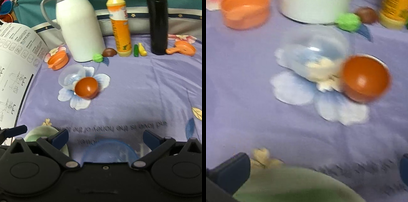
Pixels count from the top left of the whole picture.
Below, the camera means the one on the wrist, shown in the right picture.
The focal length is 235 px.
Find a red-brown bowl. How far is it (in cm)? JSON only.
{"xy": [364, 79], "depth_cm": 30.8}
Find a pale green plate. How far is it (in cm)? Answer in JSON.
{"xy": [302, 192], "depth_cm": 20.6}
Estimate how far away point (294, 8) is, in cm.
38.7
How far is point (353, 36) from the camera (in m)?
0.392
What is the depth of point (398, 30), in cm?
41.7
